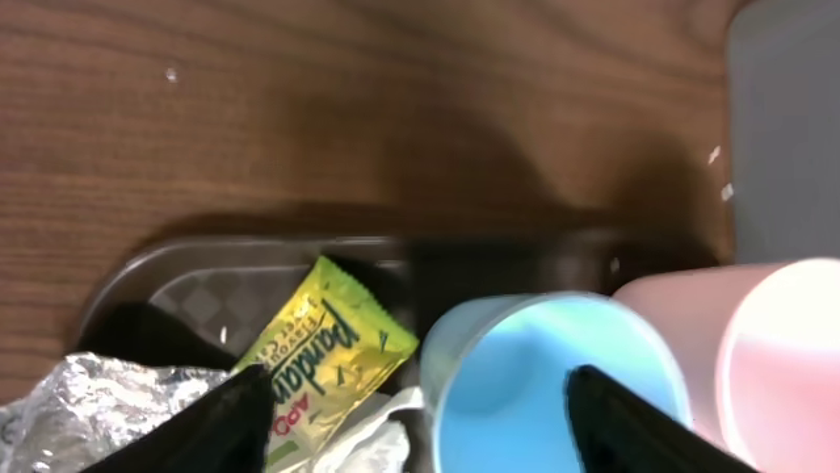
Q: For alignment with the foil at (106,407), how much vertical motion in the tool frame does the gripper need? Reply in plain English.
A: Approximately 1.9 in down.
Q: How much reach is still needed along the approach axis to get level with the yellow wrapper at (328,358)? Reply in plain English.
A: 2.4 in along the approach axis.
Q: Hey, is the blue cup at (551,386) within 6.7 in of your fingertips right now?
A: Yes
Q: tcp to the foil at (106,407) along the approach axis, how far
Reply in plain English.
A: Roughly 1.4 in.
Q: For alignment with the foil at (106,407), is a left correction of the hand required?
A: Yes
Q: The yellow wrapper at (328,358) is on the left or the right of the end effector? Reply in plain English.
A: My answer: left.
